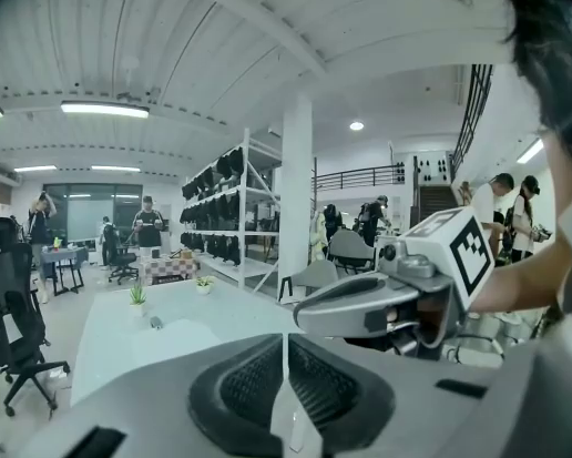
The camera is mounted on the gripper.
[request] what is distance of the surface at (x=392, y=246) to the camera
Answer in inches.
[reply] It's 6.4 in away.
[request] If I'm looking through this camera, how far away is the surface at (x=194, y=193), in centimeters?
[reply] Roughly 241.7 cm.
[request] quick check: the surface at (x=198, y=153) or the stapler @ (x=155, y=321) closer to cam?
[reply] The nearer one is the stapler @ (x=155, y=321).
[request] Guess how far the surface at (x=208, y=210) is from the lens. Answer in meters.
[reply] 1.904 m.
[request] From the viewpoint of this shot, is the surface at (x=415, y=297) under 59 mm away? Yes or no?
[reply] no
